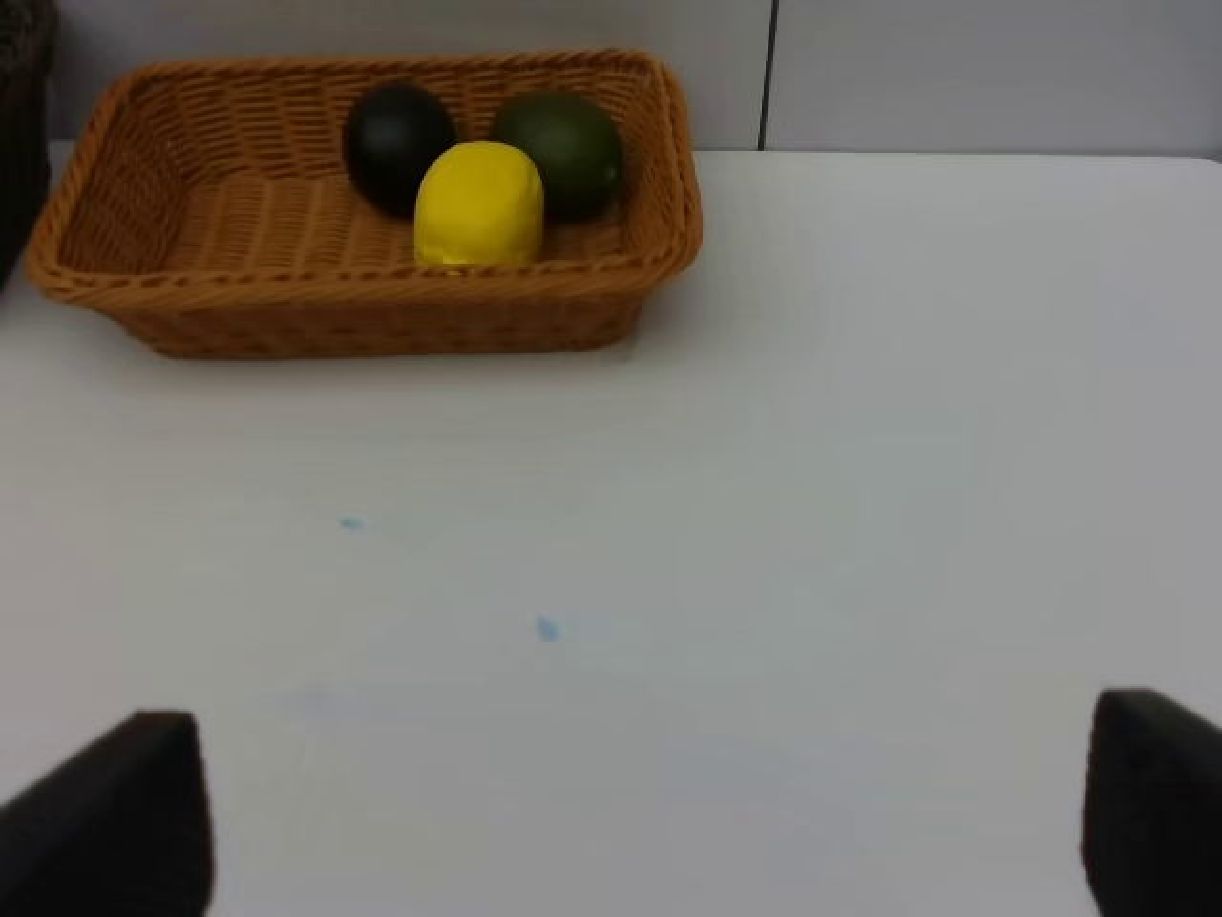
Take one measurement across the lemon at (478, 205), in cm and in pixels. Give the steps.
True size ≈ 5.8 cm
Edge pixels: (417, 205), (543, 205)
Size in pixels = 543 - 417 = 126 px
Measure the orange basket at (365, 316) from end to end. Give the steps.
True size ≈ 29.0 cm
Edge pixels: (45, 213), (700, 198)
Size in pixels = √((700 - 45)² + (213 - 198)²) = 655 px
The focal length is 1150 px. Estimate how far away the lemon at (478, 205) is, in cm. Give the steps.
Depth = focal length × true size / size in pixels = 1150 × 5.8 / 126 = 52.9 cm
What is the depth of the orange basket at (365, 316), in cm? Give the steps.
Depth = focal length × true size / size in pixels = 1150 × 29.0 / 655 = 50.9 cm
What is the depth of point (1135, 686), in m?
0.42
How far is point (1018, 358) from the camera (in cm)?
54.3
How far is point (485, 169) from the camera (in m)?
0.53
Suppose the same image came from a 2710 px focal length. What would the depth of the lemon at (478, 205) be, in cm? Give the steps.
Depth = focal length × true size / size in pixels = 2710 × 5.8 / 126 = 124.7 cm
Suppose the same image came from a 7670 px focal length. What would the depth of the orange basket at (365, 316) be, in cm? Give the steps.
Depth = focal length × true size / size in pixels = 7670 × 29.0 / 655 = 339.6 cm
